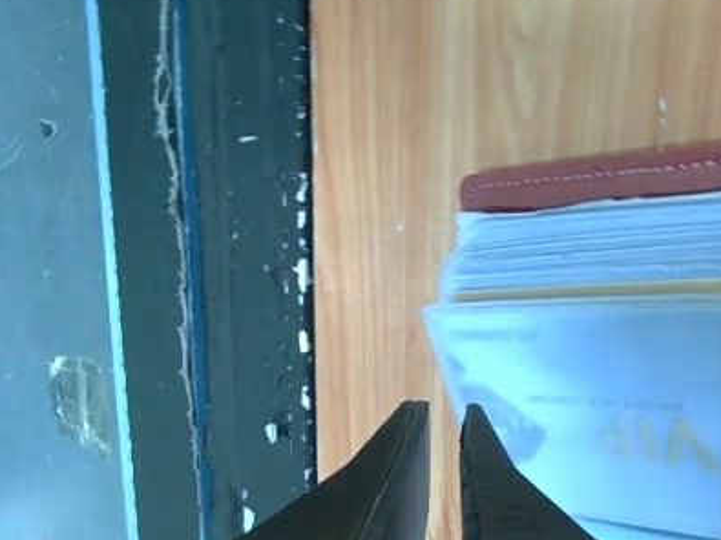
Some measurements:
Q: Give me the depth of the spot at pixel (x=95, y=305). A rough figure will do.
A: 0.37 metres.
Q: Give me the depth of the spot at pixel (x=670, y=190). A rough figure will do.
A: 0.16 metres.
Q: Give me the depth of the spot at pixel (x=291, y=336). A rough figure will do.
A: 0.28 metres.
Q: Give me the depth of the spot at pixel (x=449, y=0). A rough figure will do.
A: 0.21 metres.
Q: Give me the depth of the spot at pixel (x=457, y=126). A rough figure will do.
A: 0.21 metres.
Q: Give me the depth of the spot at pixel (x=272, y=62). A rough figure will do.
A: 0.26 metres.
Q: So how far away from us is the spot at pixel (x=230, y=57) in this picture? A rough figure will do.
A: 0.28 metres.
